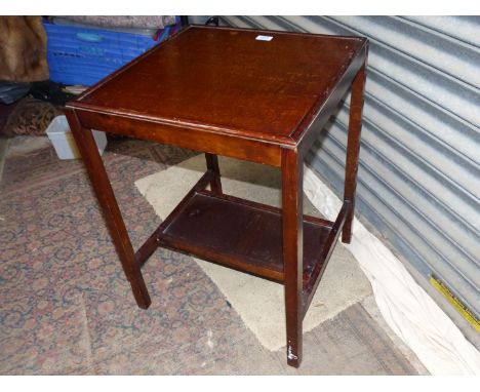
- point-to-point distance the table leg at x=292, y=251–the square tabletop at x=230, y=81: 0.44m
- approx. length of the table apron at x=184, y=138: 0.46m
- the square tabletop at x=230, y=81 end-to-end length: 0.70m
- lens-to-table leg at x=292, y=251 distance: 1.52m
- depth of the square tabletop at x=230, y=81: 1.60m
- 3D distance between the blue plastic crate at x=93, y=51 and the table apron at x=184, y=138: 1.54m
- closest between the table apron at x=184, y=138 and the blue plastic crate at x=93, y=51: the table apron
